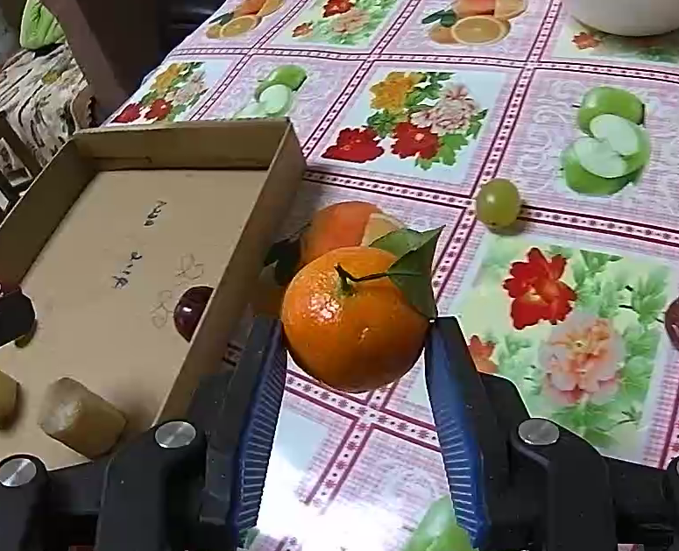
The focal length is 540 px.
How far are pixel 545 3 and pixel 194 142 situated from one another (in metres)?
0.287

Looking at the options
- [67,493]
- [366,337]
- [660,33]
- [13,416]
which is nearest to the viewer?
[67,493]

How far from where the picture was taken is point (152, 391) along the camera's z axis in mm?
256

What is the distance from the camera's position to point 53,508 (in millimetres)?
66

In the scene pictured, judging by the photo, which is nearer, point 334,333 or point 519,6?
point 334,333

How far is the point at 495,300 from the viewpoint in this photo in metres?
0.235

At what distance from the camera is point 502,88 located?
31.4cm

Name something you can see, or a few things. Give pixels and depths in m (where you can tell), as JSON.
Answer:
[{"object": "box", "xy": [272, 160]}, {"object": "leafy orange mandarin", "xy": [354, 322], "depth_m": 0.119}, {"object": "green grape", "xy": [498, 201], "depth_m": 0.248}]

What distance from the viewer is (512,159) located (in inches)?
11.06

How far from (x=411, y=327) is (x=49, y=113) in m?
1.887

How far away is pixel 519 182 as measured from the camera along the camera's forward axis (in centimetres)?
26.9

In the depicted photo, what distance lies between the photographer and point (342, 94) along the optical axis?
1.206ft

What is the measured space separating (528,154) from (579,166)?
0.030 metres

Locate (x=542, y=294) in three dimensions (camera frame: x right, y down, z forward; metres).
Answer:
(0.090, 0.010, 0.228)

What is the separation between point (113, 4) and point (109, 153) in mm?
1115

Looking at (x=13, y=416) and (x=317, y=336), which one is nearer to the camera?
(x=317, y=336)

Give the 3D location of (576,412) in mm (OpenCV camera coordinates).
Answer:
(91, 56, 193)

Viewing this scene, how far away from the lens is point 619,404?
18.7 cm
